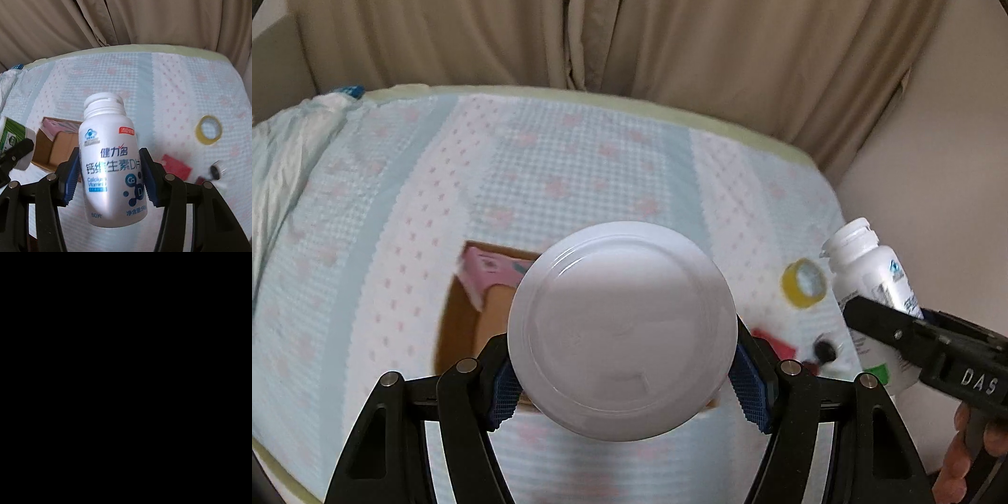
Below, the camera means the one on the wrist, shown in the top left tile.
Input: Give an estimate of the distance between the patterned bedspread at (175, 90) and the yellow tape roll at (208, 132). In cm, please. A rough figure will do. Digits only.
Output: 19
Input: How much is the width of the white calcium vitamin bottle at (109, 164), in cm? A rough figure will do. Digits only.
Output: 5
Input: How far off is the pink carton at (63, 126) from whoever took this picture, in cm? A rough figure will do. Digits only.
Output: 41
Input: Depth to the open cardboard box at (56, 144), please. In cm, please. A rough figure will do. Digits only.
Output: 44
